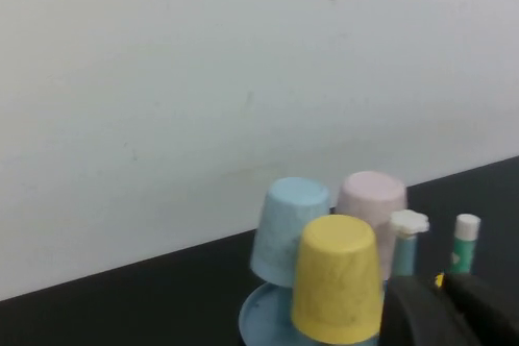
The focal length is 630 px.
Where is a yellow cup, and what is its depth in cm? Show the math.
Pixel: (336, 280)
Endpoints: (333, 345), (344, 214)
Apparent size = sqrt((344 - 333)**2 + (345 - 214)**2) = 131 px
True size ~ 9.6 cm
Distance = focal length * true size / apparent size = 630 * 9.6 / 131 = 46.2 cm
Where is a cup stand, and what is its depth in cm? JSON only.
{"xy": [266, 329], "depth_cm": 61.4}
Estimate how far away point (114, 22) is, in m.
0.623
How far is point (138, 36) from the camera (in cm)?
64.0
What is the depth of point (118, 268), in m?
0.730
